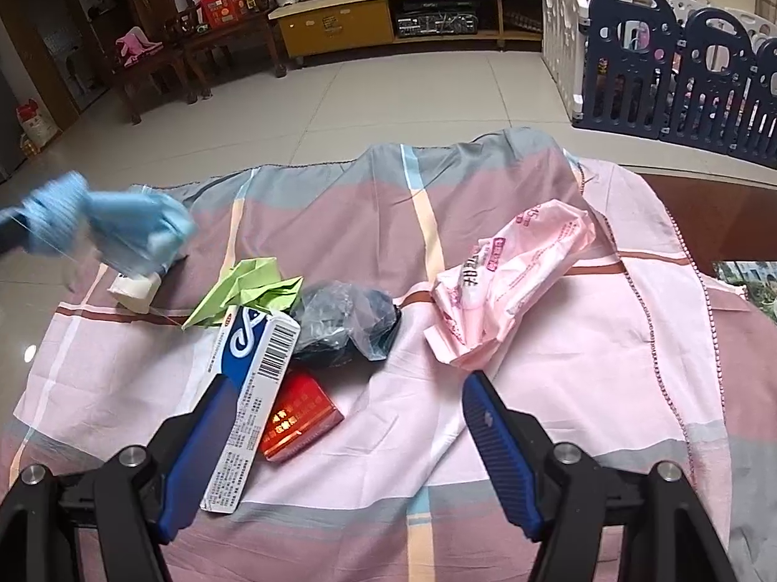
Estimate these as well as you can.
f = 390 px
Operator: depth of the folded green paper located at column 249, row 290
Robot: It's roughly 26.3cm from the lens.
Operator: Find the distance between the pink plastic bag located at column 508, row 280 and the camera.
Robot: It's roughly 22.4cm from the lens.
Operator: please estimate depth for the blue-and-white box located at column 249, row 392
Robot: 22.2cm.
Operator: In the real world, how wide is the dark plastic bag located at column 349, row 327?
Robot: roughly 4.4cm
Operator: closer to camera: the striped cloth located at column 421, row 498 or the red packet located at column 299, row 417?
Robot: The striped cloth is nearer.
